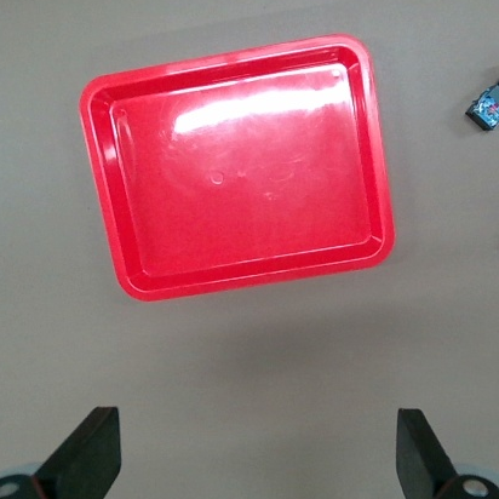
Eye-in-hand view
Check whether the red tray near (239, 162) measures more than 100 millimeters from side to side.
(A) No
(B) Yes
B
